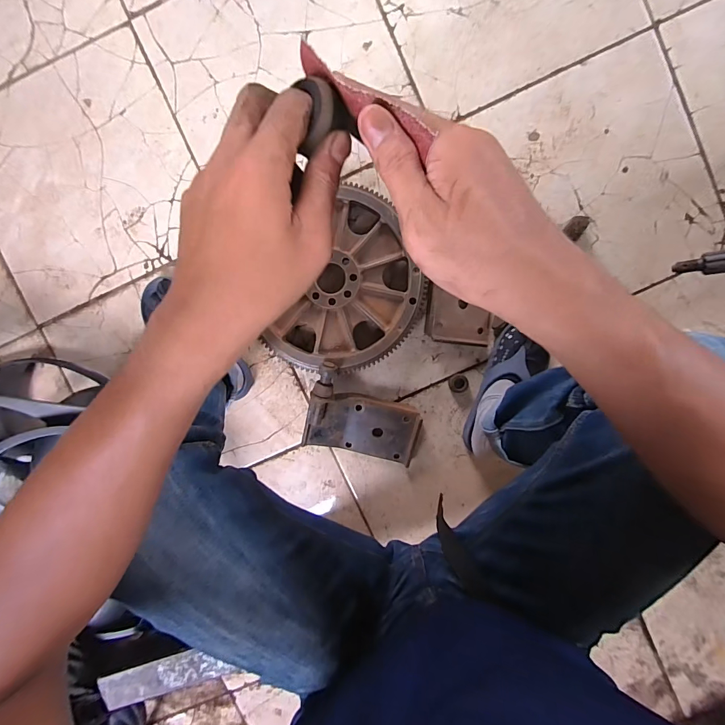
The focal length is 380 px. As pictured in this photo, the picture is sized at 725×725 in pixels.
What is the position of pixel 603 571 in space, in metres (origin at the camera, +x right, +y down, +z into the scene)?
(0.200, 0.174, 0.316)

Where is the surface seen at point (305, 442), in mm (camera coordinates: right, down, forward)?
(-103, 145, 687)

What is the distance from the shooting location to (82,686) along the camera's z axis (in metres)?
0.630

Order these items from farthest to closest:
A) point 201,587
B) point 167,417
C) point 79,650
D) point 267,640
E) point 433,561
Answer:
point 79,650, point 433,561, point 267,640, point 201,587, point 167,417

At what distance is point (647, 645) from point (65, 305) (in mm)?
1266

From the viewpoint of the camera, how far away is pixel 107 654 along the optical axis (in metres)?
0.669

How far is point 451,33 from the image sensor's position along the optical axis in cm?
64.1

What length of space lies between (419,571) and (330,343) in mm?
378

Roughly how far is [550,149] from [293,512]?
0.714 metres

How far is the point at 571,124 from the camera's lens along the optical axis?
65.5 centimetres

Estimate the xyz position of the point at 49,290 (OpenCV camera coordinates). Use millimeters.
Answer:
(-580, -134, 702)

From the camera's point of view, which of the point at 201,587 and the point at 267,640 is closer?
the point at 201,587

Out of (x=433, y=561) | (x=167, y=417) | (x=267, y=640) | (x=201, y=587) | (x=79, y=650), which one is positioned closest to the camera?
(x=167, y=417)

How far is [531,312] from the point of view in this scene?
0.181 meters

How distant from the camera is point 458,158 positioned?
166mm

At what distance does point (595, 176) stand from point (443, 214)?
2.197 ft

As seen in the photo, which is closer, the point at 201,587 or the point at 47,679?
the point at 47,679

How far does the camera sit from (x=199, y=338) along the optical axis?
7.02 inches

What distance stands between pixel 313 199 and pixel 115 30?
2.658ft

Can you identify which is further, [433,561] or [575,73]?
[575,73]

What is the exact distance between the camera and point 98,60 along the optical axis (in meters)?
0.673

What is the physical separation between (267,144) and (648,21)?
33.05 inches

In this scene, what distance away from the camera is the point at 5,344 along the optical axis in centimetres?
72.6
